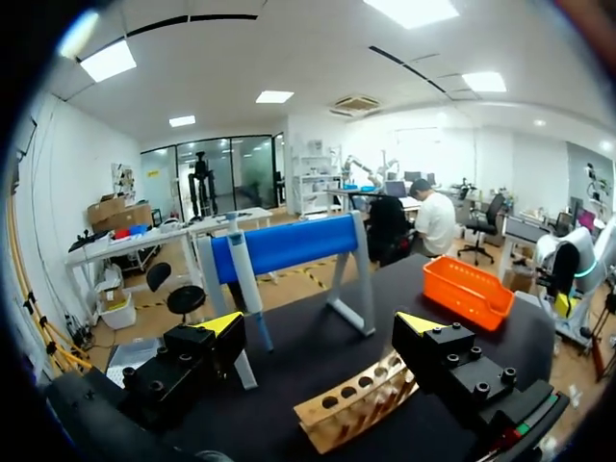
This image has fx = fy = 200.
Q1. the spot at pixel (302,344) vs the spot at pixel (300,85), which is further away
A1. spot at pixel (300,85)

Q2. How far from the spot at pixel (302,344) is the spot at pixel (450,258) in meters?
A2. 0.53

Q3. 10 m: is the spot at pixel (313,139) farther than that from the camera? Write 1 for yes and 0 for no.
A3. 0

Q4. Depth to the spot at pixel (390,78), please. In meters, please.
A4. 2.21

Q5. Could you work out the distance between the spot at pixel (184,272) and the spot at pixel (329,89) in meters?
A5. 3.68

